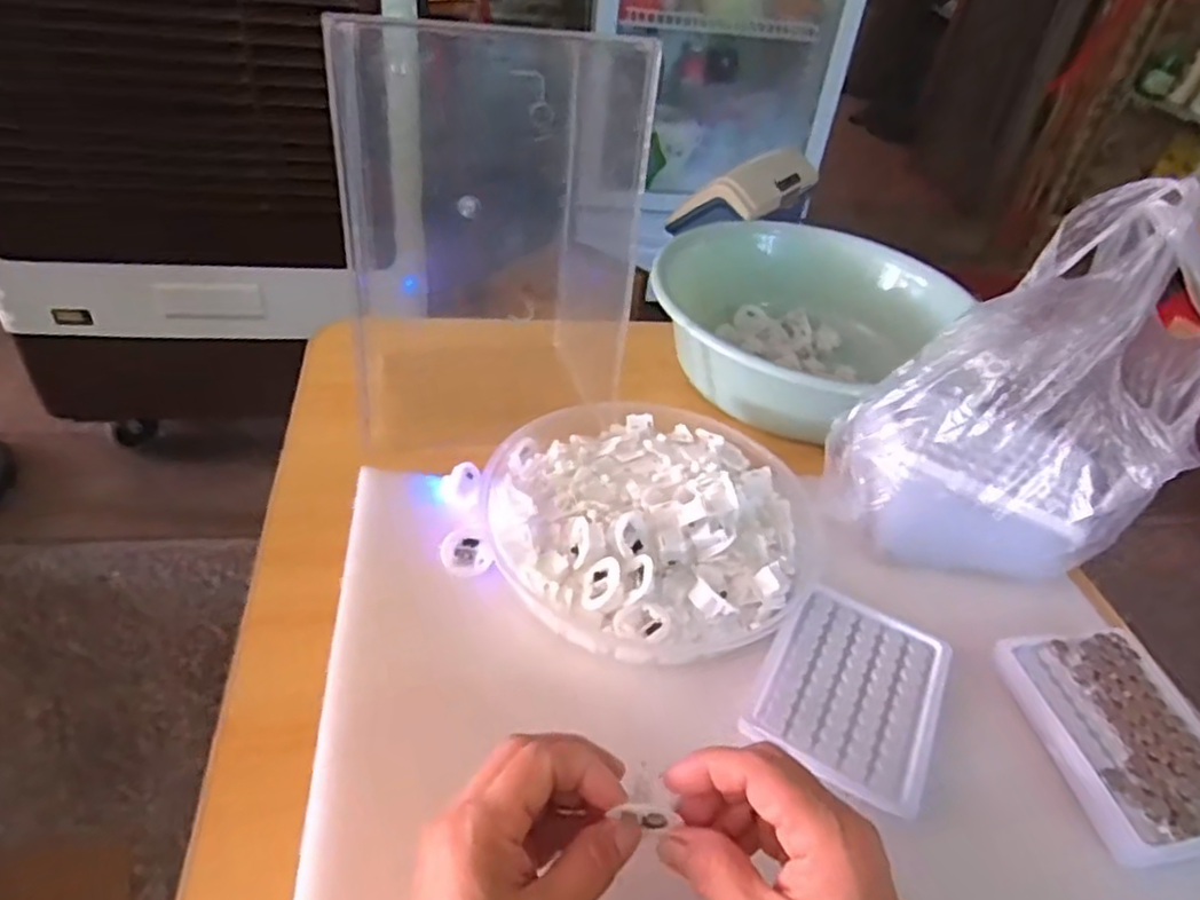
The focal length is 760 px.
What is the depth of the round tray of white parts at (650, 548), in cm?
52.6
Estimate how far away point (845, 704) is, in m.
0.443
